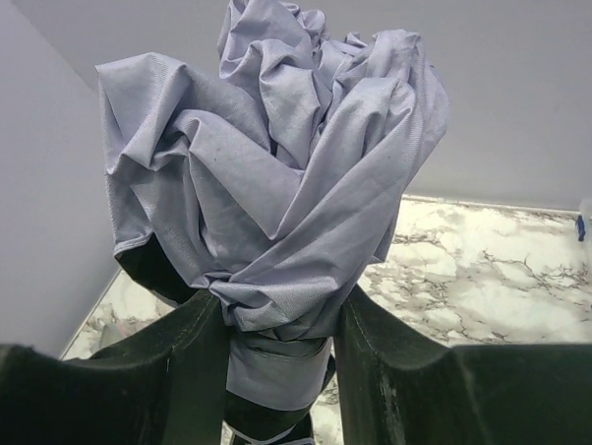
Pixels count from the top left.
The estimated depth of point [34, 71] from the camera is 66.0 cm.
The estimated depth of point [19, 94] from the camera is 64.2 cm.
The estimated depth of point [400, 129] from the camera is 9.4 cm.
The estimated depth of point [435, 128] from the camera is 10.2 cm.
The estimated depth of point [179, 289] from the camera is 12.4 cm.
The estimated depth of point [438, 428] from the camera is 3.8 cm.
